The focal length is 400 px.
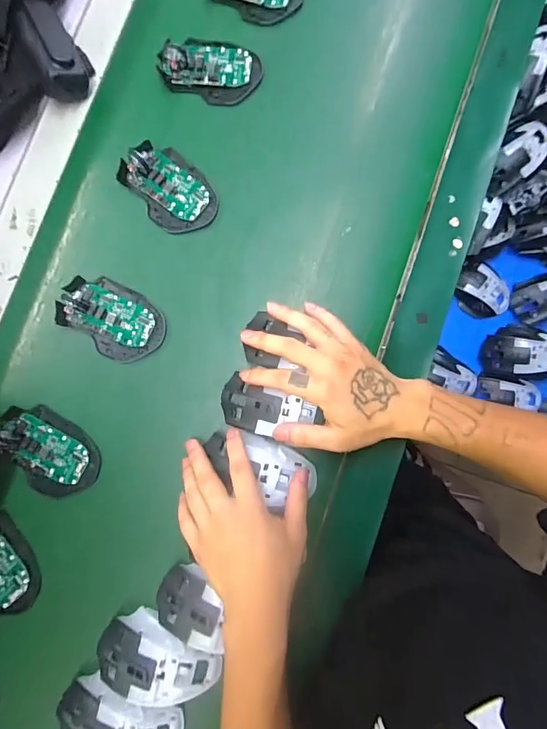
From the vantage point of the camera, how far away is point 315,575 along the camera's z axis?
0.384 metres

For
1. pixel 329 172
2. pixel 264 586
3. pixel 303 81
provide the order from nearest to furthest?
1. pixel 264 586
2. pixel 303 81
3. pixel 329 172

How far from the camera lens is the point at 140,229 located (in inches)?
18.58

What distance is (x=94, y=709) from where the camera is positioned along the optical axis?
0.362m

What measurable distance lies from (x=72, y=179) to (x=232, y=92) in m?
0.206

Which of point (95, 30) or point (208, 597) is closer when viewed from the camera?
point (208, 597)

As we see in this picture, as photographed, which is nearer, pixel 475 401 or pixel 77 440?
pixel 475 401

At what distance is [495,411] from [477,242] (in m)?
0.337

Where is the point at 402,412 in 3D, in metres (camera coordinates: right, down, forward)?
(0.114, 0.042, 0.351)

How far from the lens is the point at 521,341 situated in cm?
60.3

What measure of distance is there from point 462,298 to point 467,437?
1.210ft

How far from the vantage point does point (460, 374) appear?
588 millimetres

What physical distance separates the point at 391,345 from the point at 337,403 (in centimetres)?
10.6

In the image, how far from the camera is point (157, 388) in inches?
21.31

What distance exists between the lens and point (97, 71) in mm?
459

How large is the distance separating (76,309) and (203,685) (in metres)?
0.386

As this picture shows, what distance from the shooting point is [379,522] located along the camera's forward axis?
0.393 metres

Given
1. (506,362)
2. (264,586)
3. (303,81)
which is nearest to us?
(264,586)

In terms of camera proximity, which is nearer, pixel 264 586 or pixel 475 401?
pixel 264 586

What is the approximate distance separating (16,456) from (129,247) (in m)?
0.259

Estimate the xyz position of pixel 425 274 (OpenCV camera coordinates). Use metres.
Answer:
(0.161, -0.096, 0.423)

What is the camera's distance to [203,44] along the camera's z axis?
45.5cm

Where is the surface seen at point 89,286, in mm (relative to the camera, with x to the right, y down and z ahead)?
(-195, -82, 421)
